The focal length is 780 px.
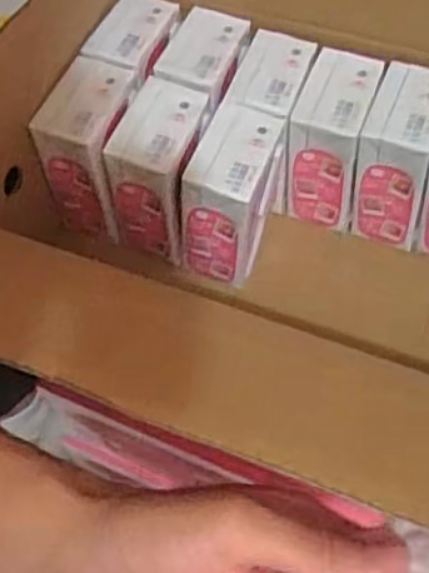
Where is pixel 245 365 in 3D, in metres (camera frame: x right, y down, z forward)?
(0.013, 0.032, 0.325)

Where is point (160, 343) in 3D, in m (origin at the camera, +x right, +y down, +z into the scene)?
(-0.023, 0.024, 0.338)

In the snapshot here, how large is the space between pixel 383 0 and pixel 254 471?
303mm

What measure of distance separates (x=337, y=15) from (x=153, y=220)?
0.567 ft

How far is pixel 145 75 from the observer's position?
1.567 ft

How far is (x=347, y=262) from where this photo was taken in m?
0.54

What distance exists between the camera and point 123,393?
0.31 metres

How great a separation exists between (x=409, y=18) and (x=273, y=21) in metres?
0.09

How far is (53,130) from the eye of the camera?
1.479ft

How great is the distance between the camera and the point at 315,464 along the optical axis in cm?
29.1

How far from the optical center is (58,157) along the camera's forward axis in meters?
0.47

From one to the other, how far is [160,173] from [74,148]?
0.06 metres

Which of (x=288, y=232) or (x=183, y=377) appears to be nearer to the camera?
(x=183, y=377)

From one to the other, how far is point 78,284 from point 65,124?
0.398ft

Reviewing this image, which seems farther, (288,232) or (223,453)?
(288,232)

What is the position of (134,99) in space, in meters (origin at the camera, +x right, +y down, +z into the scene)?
(-0.049, -0.114, 0.466)

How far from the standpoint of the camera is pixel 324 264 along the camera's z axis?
54.9cm

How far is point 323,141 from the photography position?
0.47m

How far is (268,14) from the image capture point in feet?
1.61

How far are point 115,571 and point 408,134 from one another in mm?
287
